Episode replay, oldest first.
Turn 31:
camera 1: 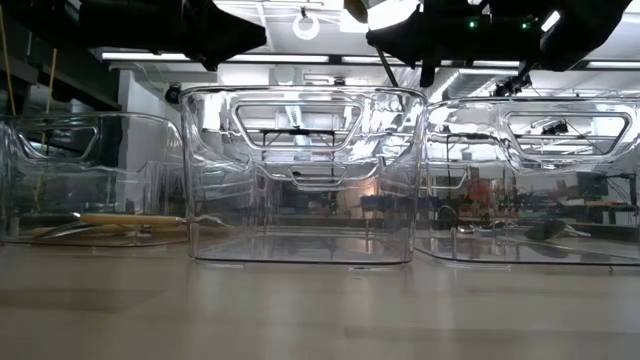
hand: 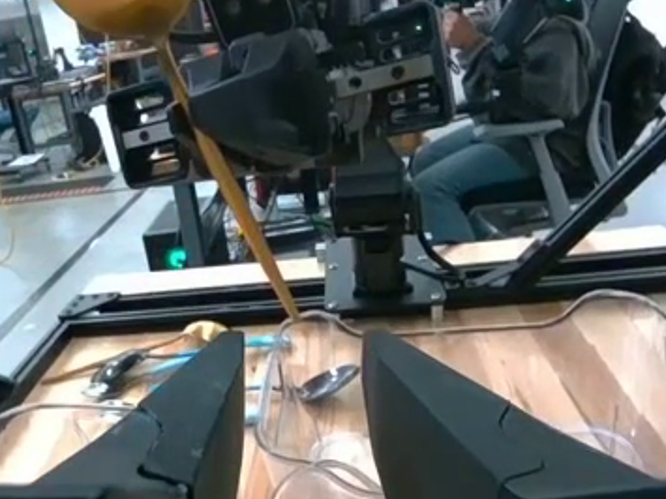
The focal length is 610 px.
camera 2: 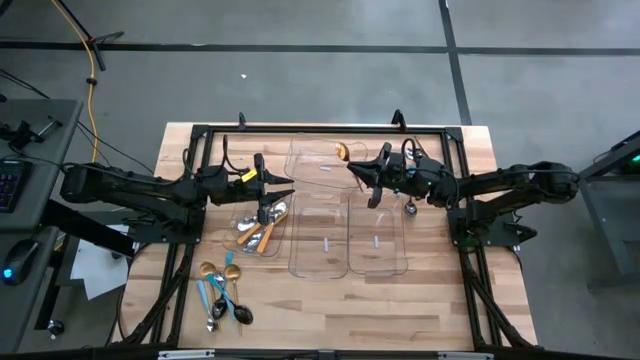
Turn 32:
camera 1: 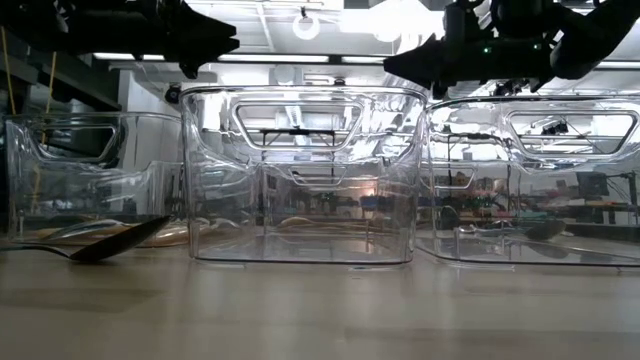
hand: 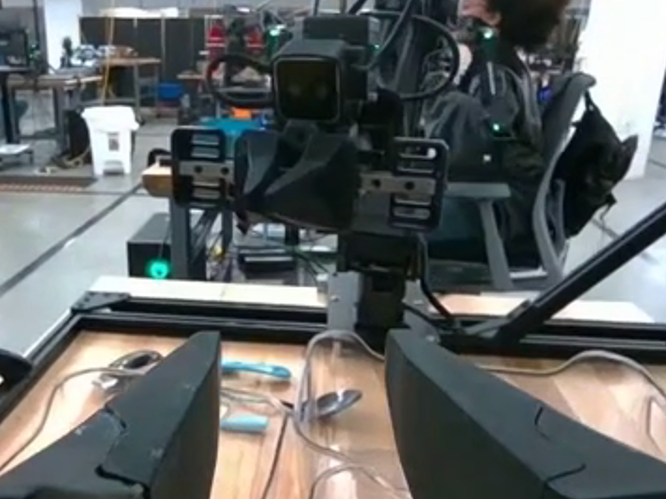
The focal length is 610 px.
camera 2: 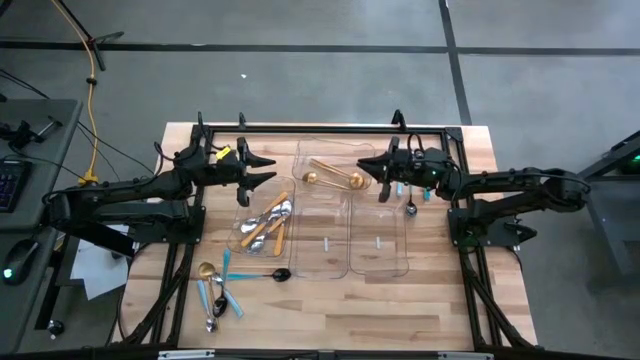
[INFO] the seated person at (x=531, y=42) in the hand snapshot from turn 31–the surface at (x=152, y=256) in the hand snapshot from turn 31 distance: 143 cm
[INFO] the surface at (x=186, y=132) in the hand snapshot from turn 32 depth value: 41 cm
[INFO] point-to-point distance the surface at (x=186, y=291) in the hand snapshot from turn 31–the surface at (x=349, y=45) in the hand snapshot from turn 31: 49 cm
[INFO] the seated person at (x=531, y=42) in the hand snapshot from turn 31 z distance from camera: 169 cm
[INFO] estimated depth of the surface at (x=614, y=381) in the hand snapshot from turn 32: 69 cm
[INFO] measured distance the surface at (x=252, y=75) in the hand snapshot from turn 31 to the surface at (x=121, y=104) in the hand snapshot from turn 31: 11 cm
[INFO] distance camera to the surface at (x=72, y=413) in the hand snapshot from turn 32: 55 cm
